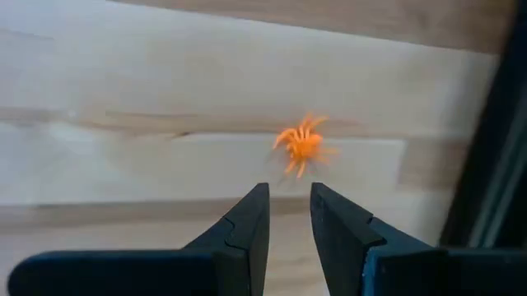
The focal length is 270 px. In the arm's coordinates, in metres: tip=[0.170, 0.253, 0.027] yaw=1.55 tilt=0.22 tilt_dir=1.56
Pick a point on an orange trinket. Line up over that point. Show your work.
Orange trinket: at (302, 145)
Spot straight below the gripper: (271, 157)
Offset right in the image ≈ 0.018 m
Offset up in the image ≈ 0.004 m
Image right, in the arm's axes = (cos(yaw), sin(yaw)) = (cos(1.55), sin(1.55)) = (0.021, 1.000)
Image up, in the arm's axes = (-sin(yaw), cos(yaw)) = (-1.000, 0.021)
Move = offset right * image right + offset up * image up = 0.018 * (0.021, 1.000) + 0.004 * (-1.000, 0.021) = (-0.004, 0.018) m
New position = tip + move = (0.170, 0.253) + (-0.004, 0.018) = (0.166, 0.271) m
Distance to move = sqrt((-0.004)^2 + 0.018^2) = 0.018 m
Already lined up (within 0.02 m)? 0.018 < 0.02, so yes
